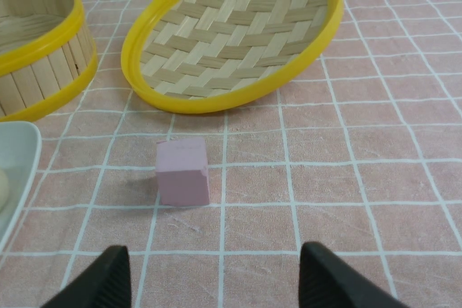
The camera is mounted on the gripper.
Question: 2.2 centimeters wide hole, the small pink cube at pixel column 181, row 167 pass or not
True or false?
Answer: false

